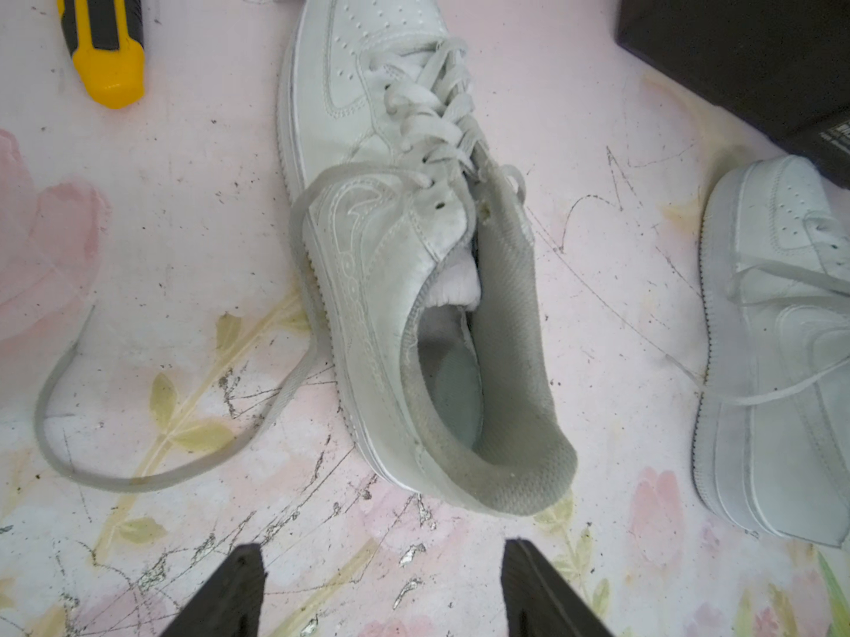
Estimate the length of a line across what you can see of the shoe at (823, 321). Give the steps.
True size: about 24.2 cm
Endpoints: (823, 188), (823, 544)
Apparent size = 544 - 188 = 356 px
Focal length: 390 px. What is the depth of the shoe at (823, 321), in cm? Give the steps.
Distance from the camera = focal length * true size / apparent size = 390 * 24.2 / 356 = 26.5 cm
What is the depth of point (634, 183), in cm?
32.3
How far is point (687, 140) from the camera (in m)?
0.35
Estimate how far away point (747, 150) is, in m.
0.38
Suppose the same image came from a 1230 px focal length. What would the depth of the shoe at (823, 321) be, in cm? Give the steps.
Distance from the camera = focal length * true size / apparent size = 1230 * 24.2 / 356 = 83.6 cm
